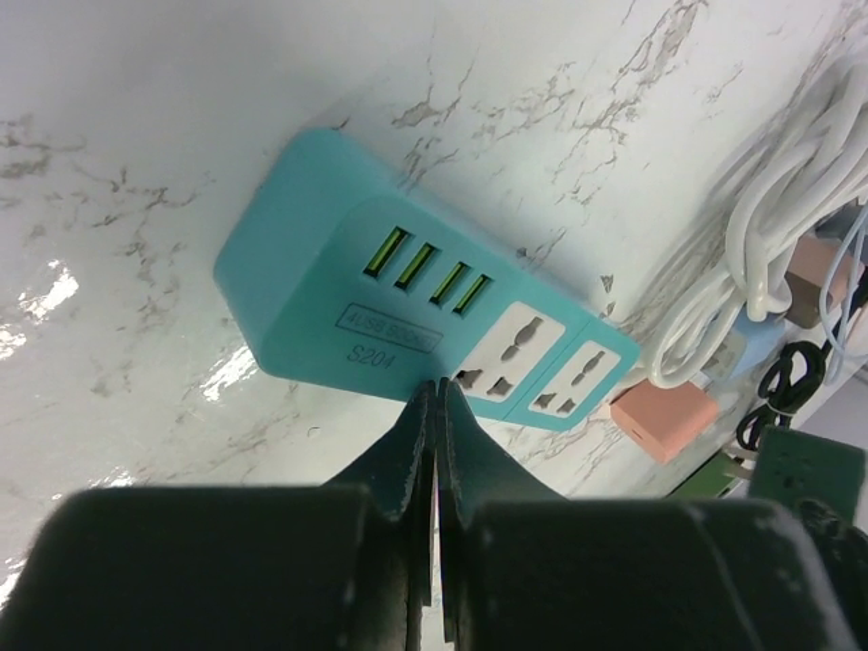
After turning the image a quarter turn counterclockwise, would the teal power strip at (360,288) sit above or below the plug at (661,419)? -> below
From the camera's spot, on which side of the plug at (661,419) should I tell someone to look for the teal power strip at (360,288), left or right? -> left
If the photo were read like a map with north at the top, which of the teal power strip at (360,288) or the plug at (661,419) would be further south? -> the plug
